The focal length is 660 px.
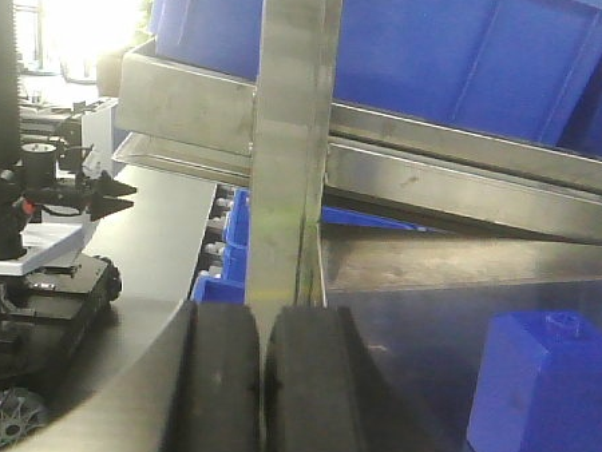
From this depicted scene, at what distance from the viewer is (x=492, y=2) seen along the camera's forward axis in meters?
0.652

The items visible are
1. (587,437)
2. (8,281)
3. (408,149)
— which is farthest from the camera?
(8,281)

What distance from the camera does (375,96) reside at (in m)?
0.677

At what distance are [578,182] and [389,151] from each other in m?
0.186

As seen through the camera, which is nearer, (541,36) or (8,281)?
(541,36)

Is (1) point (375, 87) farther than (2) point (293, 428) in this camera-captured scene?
Yes

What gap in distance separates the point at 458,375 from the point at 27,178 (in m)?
0.975

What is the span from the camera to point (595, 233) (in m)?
0.628

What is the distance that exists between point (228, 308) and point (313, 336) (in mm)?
19

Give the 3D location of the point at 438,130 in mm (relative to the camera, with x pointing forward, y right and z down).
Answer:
(625, 127, -89)

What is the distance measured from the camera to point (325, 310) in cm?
10.7

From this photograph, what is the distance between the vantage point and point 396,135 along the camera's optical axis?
0.619 m

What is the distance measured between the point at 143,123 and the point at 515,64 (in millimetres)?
376

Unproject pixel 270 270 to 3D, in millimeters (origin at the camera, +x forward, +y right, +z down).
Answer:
(603, -27, 41)

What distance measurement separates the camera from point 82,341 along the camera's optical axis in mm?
1611

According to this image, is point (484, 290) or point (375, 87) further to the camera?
point (375, 87)

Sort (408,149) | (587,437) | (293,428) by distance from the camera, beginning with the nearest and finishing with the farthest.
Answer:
1. (293,428)
2. (587,437)
3. (408,149)

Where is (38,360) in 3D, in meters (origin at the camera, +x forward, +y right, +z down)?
(1.378, -0.553, 0.284)

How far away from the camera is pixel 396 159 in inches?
23.10

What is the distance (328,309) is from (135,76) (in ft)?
1.716

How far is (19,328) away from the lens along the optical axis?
1.467 m

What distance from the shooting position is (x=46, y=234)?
51.33 inches

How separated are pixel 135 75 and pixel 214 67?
0.269 ft
